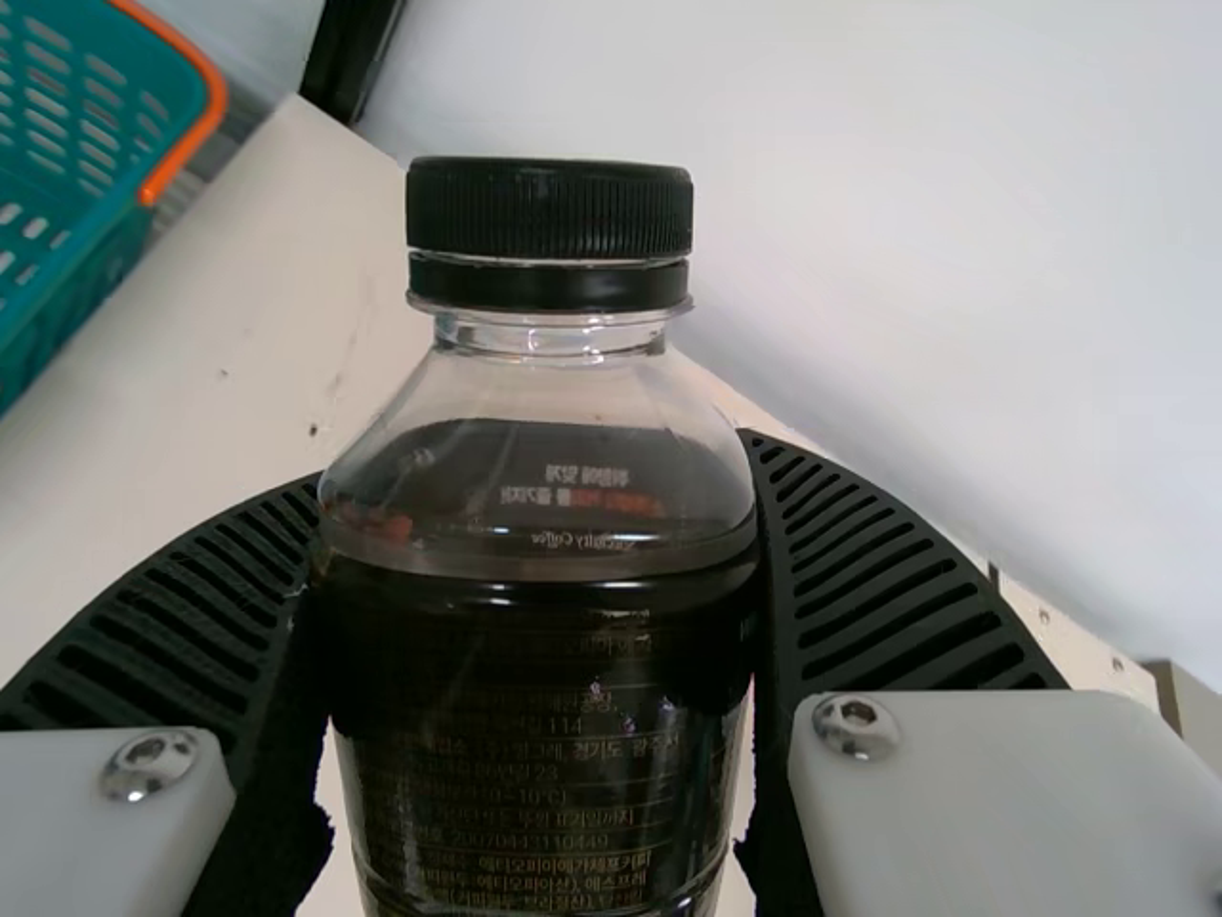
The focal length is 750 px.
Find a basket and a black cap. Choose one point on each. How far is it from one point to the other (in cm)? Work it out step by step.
Basket: at (111, 100), depth ≈ 47.2 cm
Black cap: at (520, 211), depth ≈ 8.7 cm
Offset in the image plane ≈ 36.5 cm
Depth offset = 47.2 - 8.7 = 38.5 cm
Total distance = √(offset in the image plane² + depth offset²) = √(36.5² + 38.5²) = 53.1 cm
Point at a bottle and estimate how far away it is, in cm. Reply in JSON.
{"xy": [531, 602], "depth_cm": 8.2}
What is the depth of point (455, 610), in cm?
8.2
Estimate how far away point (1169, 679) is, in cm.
89.0
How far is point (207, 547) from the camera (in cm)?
9.8
